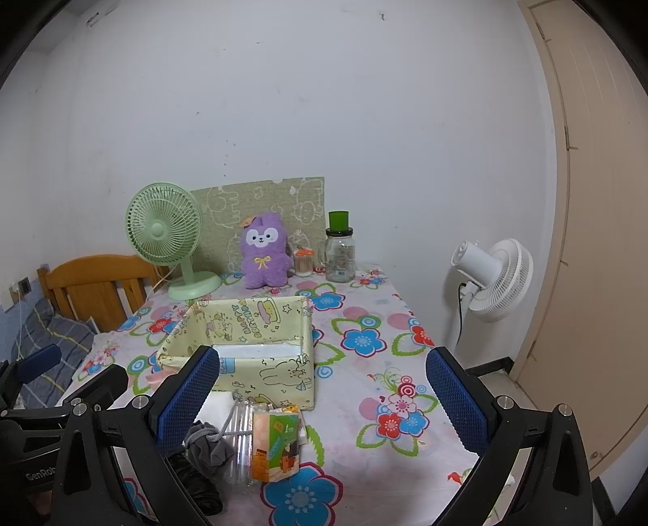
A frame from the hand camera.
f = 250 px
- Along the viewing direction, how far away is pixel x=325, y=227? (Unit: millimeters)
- 761 millimeters.
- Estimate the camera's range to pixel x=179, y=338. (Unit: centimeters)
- 31.1 centimeters.
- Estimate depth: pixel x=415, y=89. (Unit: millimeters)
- 599 millimeters.
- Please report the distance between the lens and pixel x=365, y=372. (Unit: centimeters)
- 35.8 centimeters.
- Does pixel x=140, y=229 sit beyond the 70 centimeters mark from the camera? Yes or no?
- No.
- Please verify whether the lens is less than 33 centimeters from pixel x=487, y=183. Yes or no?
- No.
